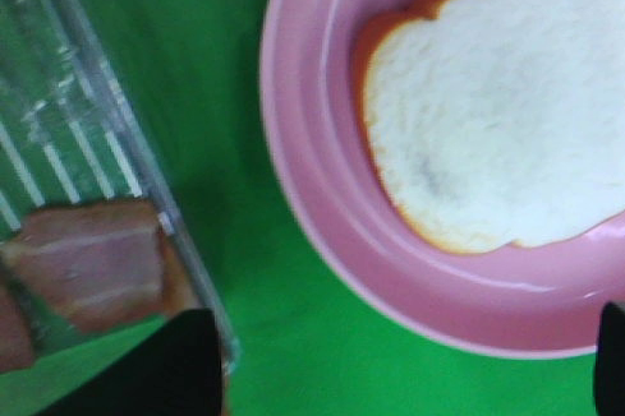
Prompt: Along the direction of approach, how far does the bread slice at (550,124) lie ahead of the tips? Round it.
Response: Around 11 cm to go.

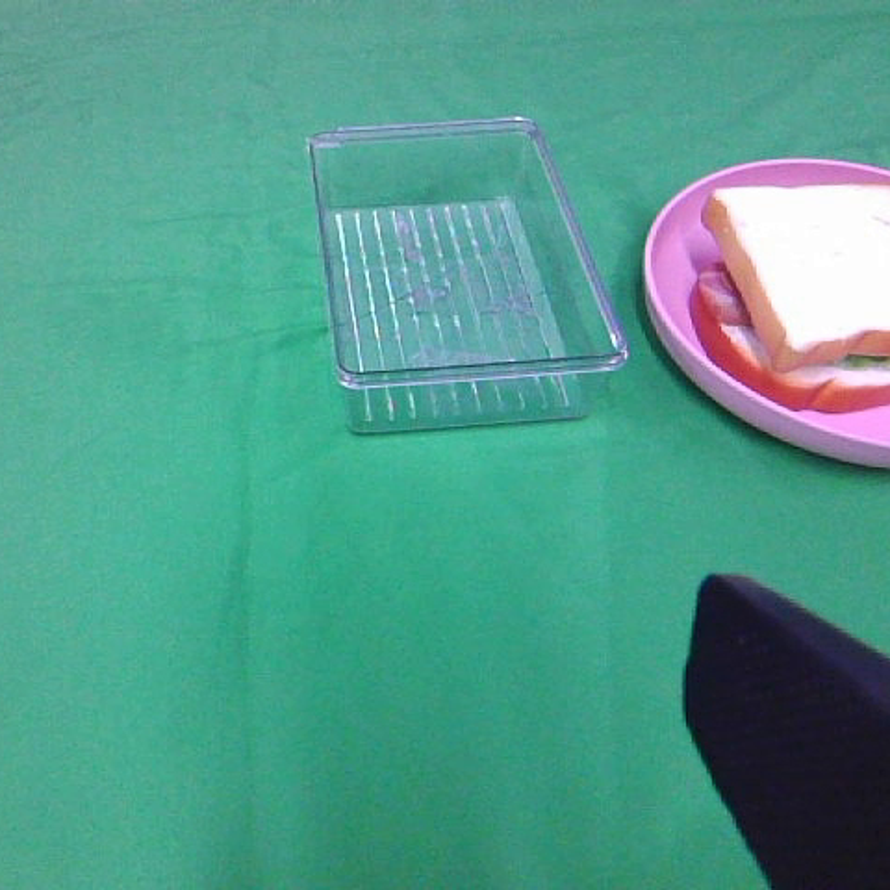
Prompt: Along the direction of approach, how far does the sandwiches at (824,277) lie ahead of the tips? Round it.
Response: Around 34 cm to go.

